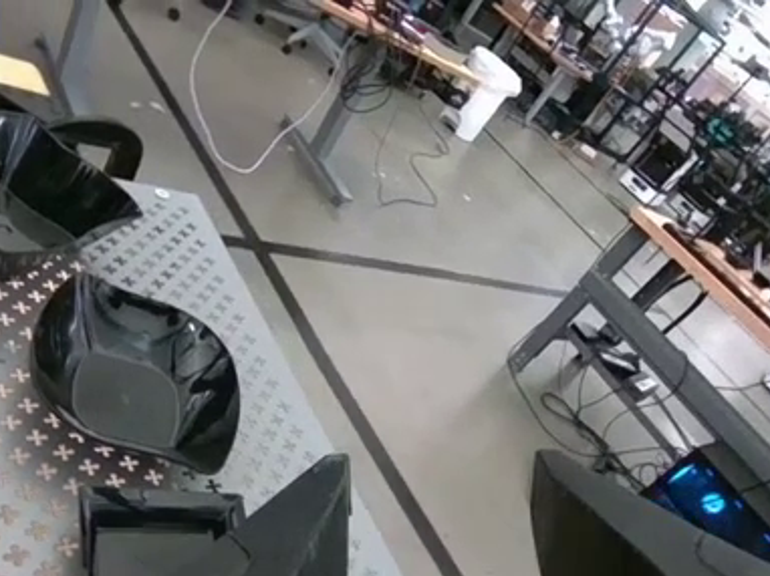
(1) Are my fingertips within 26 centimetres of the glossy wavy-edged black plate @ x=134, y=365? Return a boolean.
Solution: true
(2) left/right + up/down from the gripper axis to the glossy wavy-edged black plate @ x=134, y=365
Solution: 11.2 centimetres to the left and 4.1 centimetres down
